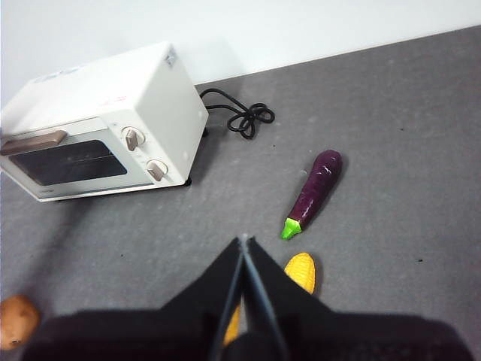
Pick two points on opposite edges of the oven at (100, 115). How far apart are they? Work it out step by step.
Actual span ≈ 25.6 cm
Edges: (94, 62), (110, 193)
Span in pixels = √((110 - 94)² + (193 - 62)²) = 132 px
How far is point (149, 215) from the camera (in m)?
0.632
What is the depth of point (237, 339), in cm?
9.0
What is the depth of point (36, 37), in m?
0.854
